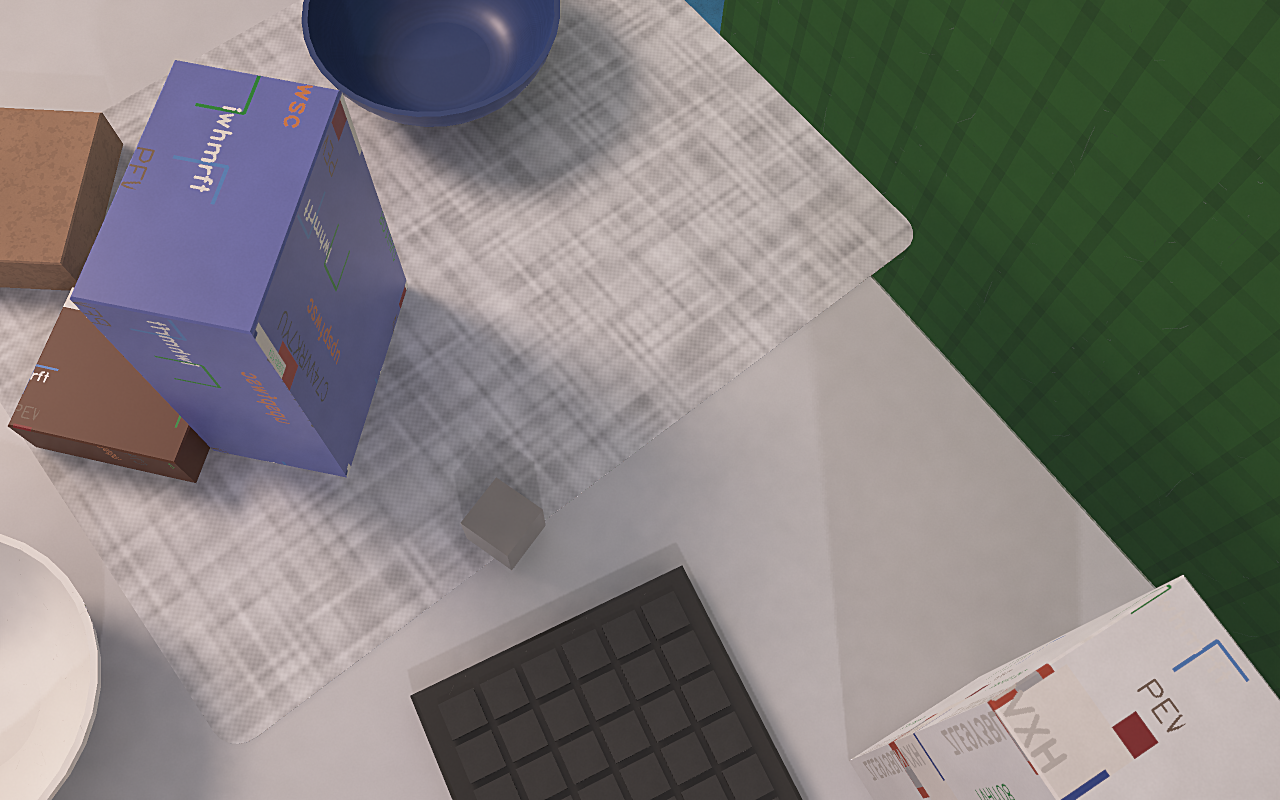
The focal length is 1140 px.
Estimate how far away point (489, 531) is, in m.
0.496
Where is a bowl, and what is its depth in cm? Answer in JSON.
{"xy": [430, 54], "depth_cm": 61.9}
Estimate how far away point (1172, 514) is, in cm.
100.6
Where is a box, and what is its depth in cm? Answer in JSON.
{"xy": [250, 267], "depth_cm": 39.6}
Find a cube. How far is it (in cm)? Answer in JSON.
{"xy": [503, 523], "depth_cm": 49.8}
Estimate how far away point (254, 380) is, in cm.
43.0
